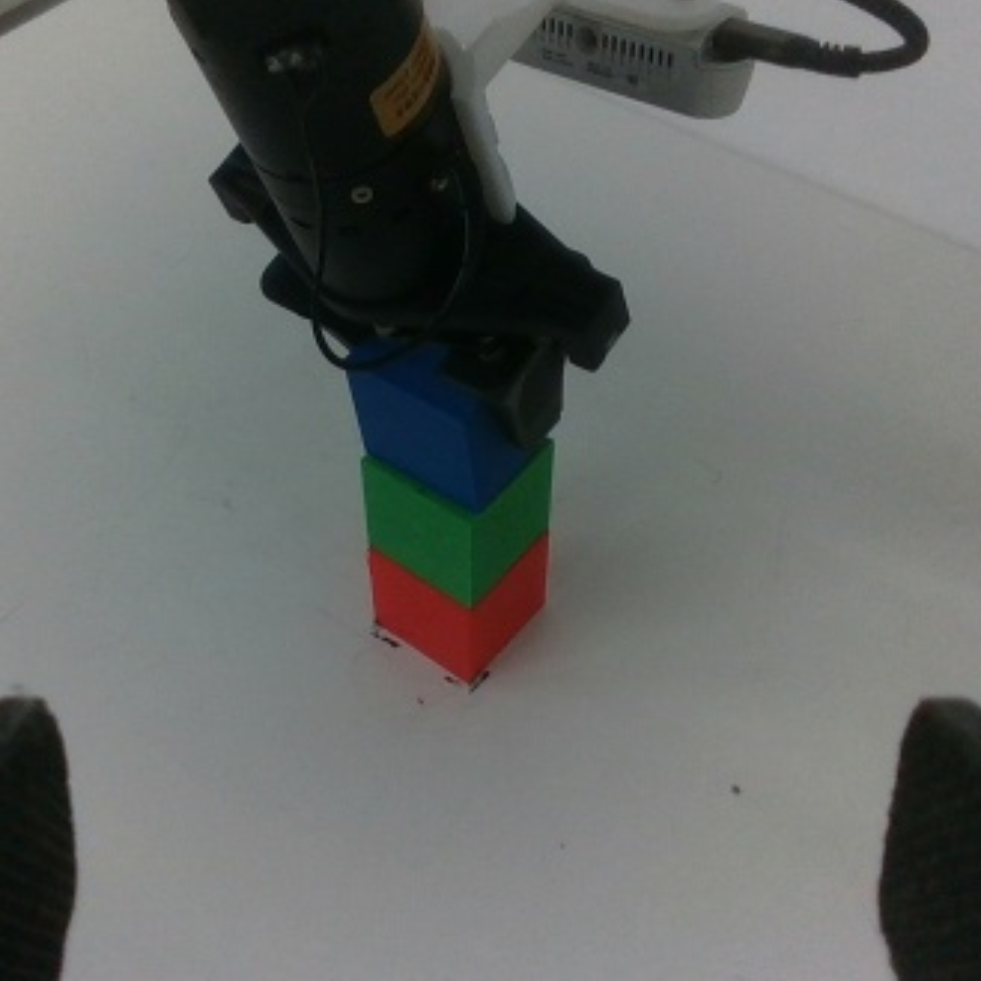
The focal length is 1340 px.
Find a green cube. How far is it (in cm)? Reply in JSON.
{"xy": [448, 544], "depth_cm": 46.8}
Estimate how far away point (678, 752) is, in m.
0.501
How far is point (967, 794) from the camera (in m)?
0.103
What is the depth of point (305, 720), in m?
0.512
